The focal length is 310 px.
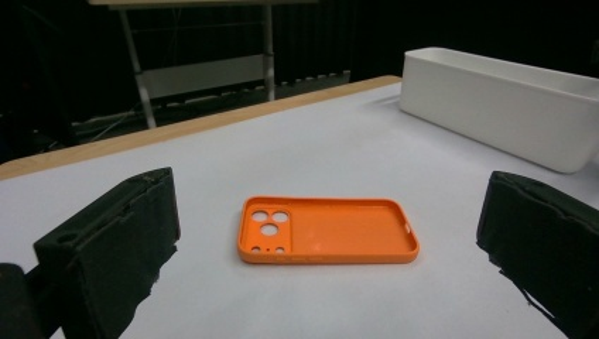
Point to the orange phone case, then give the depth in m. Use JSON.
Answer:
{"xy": [325, 230], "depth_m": 0.280}

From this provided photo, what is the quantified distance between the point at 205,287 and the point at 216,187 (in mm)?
129

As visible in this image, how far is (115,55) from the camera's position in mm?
1780

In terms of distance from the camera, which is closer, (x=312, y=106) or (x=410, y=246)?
(x=410, y=246)

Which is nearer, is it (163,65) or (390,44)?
(390,44)

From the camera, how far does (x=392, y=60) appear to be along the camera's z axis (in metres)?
1.425

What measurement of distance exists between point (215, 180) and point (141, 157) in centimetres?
11.4

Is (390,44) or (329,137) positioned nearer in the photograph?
(329,137)

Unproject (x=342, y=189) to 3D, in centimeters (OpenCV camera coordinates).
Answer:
(4.7, 2.2, 33.7)

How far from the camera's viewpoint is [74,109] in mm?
1801

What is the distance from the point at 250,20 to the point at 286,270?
206.6 centimetres

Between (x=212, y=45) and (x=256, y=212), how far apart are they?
1.876 meters

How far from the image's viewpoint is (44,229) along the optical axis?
0.275 metres

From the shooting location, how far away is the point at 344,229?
0.282 m

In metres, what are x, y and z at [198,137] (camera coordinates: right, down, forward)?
(-0.144, -0.046, 0.437)

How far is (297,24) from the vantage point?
2394mm

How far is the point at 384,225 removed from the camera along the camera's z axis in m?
0.288

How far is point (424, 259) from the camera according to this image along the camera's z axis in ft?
0.843
